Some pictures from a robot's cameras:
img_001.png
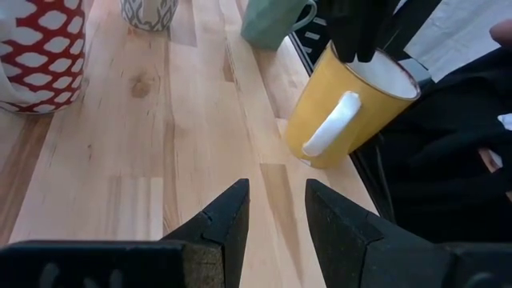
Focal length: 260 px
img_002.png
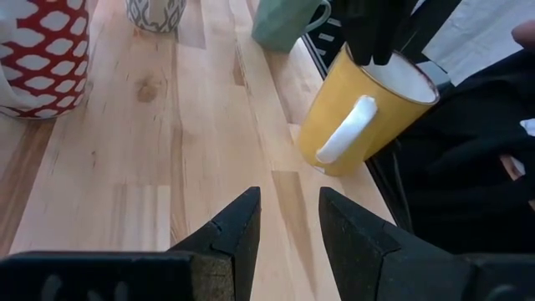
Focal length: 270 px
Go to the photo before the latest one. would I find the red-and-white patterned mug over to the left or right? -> left
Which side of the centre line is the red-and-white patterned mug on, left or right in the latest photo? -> left
